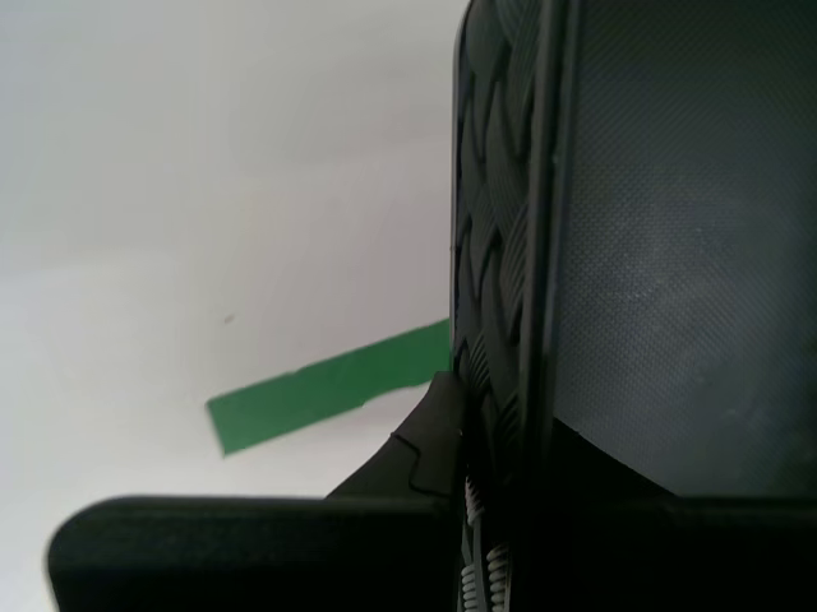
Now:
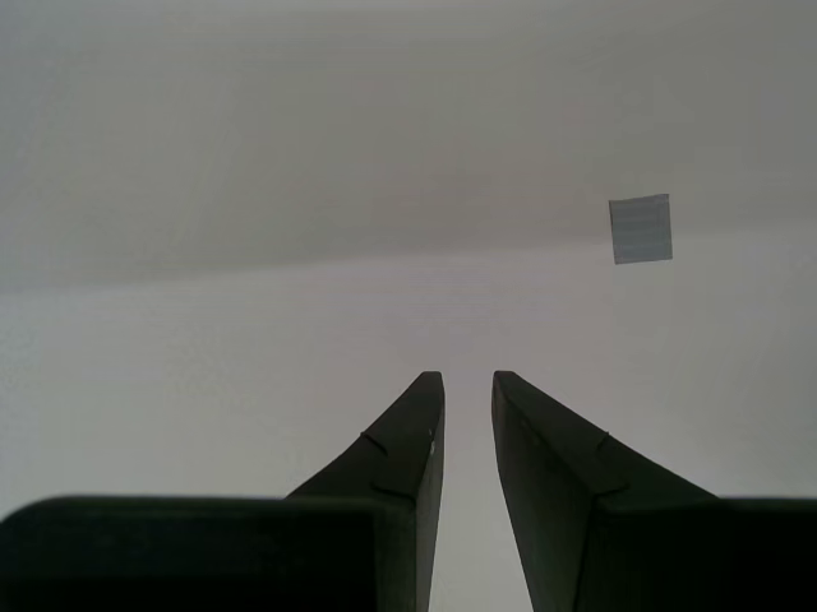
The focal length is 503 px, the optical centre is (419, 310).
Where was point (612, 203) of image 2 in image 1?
out of view
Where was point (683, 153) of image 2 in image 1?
out of view
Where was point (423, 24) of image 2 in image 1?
out of view
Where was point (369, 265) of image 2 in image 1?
out of view
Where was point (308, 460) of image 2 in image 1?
out of view
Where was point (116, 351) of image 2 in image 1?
out of view
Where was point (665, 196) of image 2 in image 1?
out of view
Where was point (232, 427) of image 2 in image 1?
out of view
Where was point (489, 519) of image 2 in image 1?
out of view
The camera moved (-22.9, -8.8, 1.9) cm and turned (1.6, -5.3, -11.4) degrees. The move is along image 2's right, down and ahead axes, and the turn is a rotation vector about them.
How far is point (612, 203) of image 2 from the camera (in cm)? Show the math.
In image 1: out of view, so can't triangulate
Depth: about 17.0 cm
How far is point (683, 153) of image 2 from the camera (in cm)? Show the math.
In image 1: out of view, so can't triangulate
Depth: about 17.1 cm
